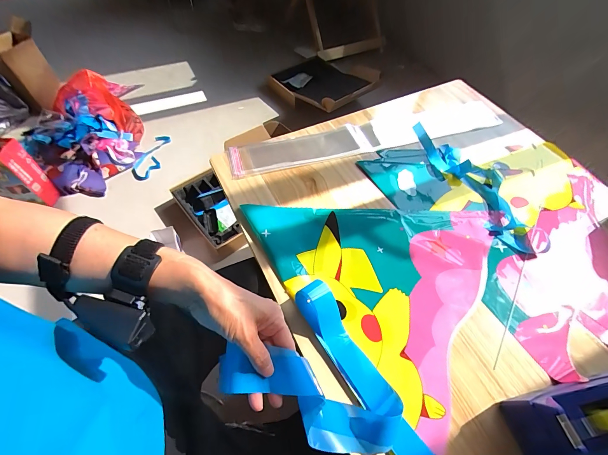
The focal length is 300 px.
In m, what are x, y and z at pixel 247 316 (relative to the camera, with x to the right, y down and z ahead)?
(-0.056, 0.087, 0.294)

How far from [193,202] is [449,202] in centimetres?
95.8

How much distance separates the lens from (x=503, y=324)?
1.642 ft

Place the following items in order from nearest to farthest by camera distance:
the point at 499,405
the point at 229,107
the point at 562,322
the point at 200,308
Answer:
the point at 200,308 < the point at 499,405 < the point at 562,322 < the point at 229,107

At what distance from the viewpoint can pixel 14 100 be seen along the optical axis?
1465 millimetres

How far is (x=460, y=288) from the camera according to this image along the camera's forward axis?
0.528 meters

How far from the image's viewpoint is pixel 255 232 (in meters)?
0.573

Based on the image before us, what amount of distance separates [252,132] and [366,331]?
0.987m

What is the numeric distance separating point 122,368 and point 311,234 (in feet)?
1.163

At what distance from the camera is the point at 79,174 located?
4.329ft

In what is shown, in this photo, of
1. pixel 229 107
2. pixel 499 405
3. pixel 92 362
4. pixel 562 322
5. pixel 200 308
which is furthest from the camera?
pixel 229 107

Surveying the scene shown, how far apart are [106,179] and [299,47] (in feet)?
4.838

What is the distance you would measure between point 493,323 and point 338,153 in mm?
454

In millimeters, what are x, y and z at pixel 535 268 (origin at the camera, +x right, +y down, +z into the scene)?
(426, 76, 551)

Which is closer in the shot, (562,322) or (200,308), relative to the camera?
(200,308)

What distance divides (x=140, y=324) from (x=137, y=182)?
1.280m

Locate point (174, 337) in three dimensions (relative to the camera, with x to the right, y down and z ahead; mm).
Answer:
(-201, 171, 466)

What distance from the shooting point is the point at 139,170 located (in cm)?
134.6

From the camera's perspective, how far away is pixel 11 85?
143.5 cm

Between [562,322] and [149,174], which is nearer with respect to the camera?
[562,322]

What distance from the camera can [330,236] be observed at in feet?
1.913

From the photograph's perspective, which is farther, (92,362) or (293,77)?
(293,77)

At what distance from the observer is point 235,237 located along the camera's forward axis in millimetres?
1094
